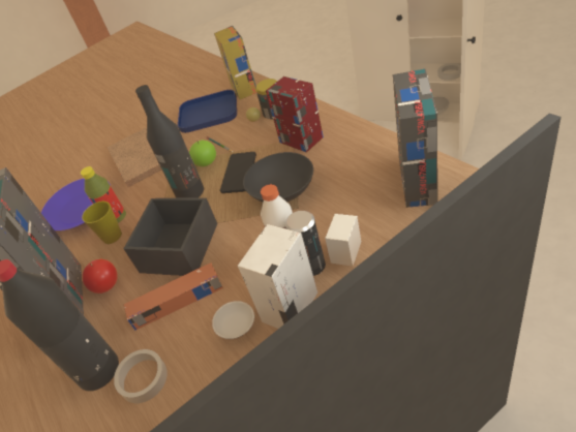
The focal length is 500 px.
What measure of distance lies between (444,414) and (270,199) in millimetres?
774

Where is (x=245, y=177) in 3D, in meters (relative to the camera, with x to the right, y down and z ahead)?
(-0.098, -0.090, 1.145)

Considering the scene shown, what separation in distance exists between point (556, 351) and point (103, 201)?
4.876 feet

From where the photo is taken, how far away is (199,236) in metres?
1.03

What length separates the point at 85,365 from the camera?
0.83 meters

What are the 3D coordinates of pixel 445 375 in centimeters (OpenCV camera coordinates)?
(34.4, 35.3, 114.6)

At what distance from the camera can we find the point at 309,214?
0.89 metres

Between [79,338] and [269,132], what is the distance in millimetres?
750

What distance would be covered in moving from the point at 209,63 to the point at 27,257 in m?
1.07

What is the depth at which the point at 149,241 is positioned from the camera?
1.09 meters

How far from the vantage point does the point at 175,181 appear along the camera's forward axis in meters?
1.15

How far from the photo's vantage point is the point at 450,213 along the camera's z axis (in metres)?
0.80

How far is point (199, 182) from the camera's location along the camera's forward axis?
1.19 metres

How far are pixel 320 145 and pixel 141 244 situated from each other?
1.647ft

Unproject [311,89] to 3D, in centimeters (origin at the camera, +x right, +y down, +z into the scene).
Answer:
(5.4, -29.3, 116.2)

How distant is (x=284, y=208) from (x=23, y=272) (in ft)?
1.49

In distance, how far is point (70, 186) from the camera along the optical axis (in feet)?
4.36

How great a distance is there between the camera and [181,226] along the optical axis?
3.730ft
